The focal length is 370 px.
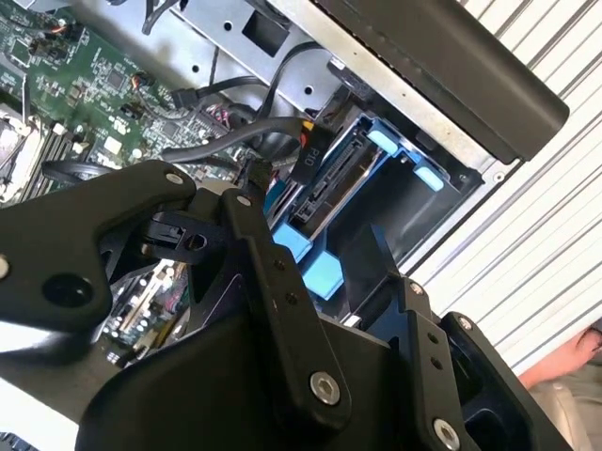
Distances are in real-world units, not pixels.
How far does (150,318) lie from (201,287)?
1.073 feet

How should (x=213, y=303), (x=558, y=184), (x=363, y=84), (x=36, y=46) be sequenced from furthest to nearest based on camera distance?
(x=558, y=184)
(x=36, y=46)
(x=363, y=84)
(x=213, y=303)

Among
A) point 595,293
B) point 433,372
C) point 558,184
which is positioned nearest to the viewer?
point 433,372

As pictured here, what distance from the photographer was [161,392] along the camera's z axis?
57 millimetres

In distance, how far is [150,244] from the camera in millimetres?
103

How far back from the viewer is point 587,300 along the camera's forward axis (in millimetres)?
386

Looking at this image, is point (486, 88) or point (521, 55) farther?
point (521, 55)

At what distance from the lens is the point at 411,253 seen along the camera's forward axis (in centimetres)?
20.3

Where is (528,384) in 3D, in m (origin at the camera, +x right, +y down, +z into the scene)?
(0.384, 0.269, 0.619)

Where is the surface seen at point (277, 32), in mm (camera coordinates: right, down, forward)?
(-13, -117, 225)

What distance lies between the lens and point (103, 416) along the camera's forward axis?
5.1 cm

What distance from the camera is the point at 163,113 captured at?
32.4 centimetres

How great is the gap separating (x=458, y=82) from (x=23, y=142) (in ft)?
1.205

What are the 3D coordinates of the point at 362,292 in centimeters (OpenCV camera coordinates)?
(2.2, 2.4, 13.0)

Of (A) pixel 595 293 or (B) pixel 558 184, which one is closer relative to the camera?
(B) pixel 558 184

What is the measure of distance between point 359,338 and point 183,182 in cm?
6.3

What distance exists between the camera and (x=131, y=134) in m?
0.332

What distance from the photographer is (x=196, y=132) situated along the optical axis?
1.076 ft

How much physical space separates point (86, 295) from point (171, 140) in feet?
0.962

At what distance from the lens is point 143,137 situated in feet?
1.090

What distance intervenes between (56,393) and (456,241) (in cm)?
37.1

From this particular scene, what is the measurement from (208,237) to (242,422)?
5.8cm

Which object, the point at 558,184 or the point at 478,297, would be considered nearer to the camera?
the point at 558,184
